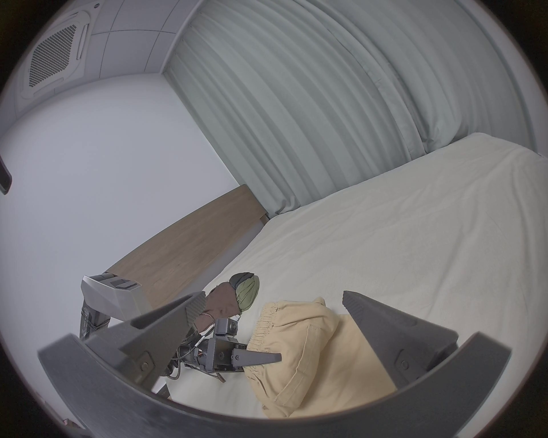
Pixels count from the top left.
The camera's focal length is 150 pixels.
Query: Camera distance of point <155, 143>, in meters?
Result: 1.024 meters
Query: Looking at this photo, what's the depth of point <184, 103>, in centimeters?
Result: 128.8 centimeters
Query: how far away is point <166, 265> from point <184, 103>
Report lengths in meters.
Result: 1.761 meters
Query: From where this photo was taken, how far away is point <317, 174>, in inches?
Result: 45.3 inches
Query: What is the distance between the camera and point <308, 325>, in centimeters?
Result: 19.3 centimeters
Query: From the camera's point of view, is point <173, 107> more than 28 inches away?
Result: Yes
